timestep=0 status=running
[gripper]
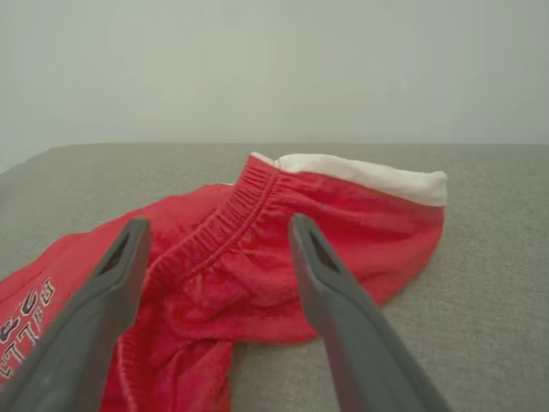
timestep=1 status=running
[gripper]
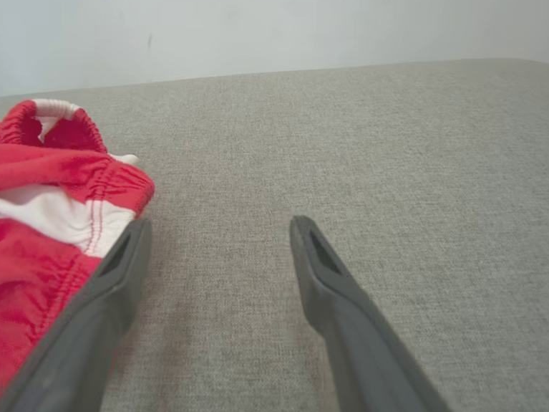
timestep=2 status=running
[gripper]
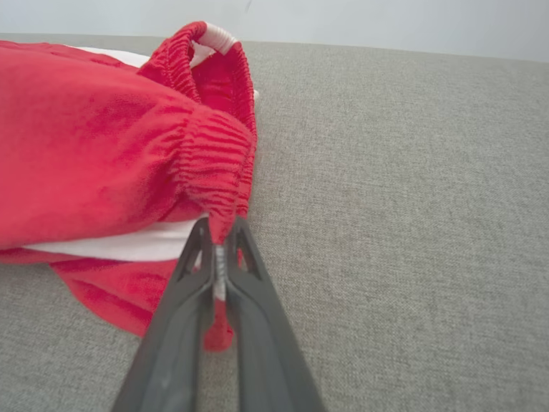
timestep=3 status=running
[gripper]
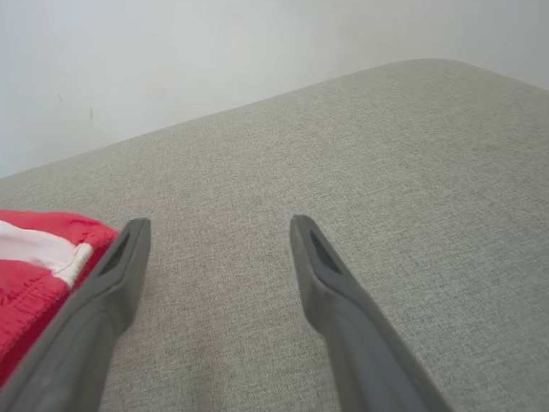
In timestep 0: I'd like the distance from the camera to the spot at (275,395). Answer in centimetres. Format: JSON {"result_cm": 17.3}
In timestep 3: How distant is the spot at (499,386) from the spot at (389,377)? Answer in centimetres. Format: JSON {"result_cm": 10.7}
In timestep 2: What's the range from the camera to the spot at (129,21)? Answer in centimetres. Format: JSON {"result_cm": 55.5}
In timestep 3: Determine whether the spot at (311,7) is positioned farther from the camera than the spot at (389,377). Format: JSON {"result": true}
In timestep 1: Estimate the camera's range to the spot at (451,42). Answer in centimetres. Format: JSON {"result_cm": 53.1}
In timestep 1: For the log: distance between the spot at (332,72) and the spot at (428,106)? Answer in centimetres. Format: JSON {"result_cm": 11.5}
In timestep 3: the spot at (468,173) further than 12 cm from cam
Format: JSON {"result": true}
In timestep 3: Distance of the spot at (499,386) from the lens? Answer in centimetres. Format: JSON {"result_cm": 13.8}
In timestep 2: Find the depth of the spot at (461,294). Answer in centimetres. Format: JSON {"result_cm": 14.9}
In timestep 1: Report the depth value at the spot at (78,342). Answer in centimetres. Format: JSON {"result_cm": 6.5}
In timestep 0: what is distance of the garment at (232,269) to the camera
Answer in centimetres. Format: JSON {"result_cm": 17.6}
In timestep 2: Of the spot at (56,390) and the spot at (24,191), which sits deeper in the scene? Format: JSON {"result": "spot at (24,191)"}
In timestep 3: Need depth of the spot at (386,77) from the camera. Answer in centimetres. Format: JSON {"result_cm": 41.2}
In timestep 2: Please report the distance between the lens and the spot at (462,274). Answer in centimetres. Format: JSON {"result_cm": 15.6}
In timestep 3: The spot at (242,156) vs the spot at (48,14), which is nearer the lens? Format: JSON {"result": "spot at (242,156)"}
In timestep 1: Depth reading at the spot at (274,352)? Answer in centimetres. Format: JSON {"result_cm": 13.7}
